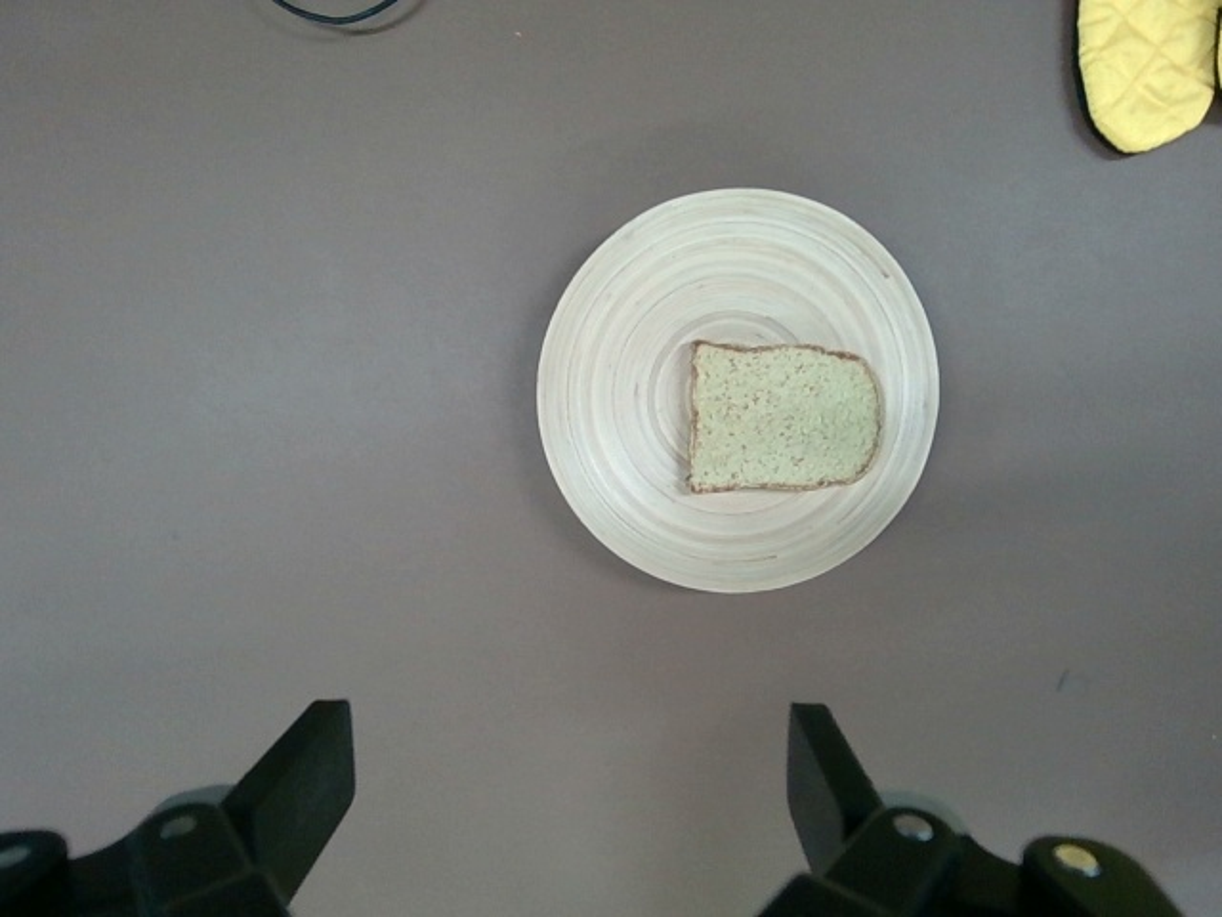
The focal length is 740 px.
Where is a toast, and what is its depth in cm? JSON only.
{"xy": [783, 417], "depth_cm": 56.1}
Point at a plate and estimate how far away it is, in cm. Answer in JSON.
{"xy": [631, 383], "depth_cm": 57.5}
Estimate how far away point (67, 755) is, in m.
0.632
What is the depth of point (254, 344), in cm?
59.2
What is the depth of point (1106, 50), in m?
0.547
